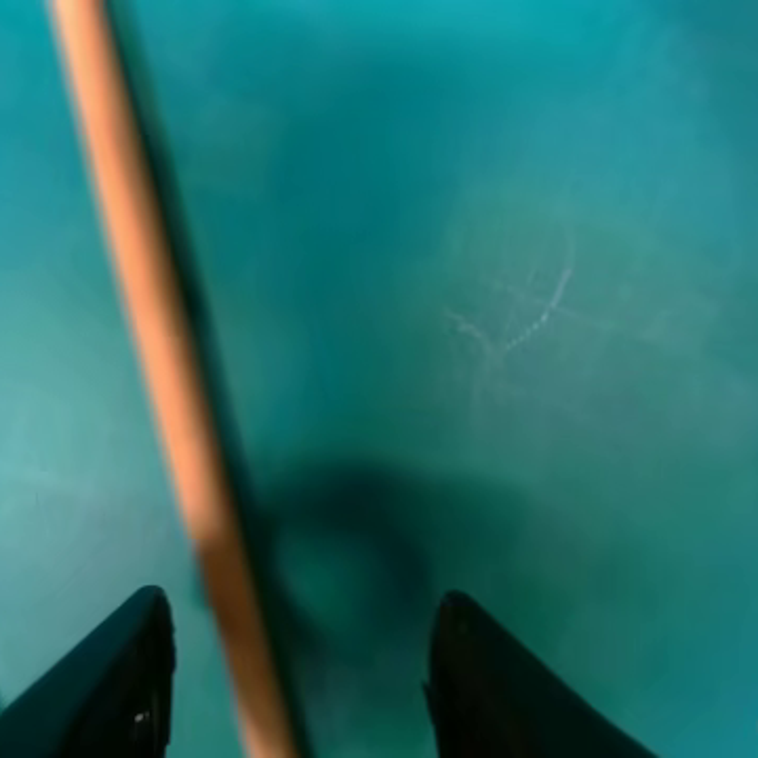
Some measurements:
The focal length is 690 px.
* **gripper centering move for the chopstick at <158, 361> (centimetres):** 2 to the left, 3 up
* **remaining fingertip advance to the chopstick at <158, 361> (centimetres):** 2
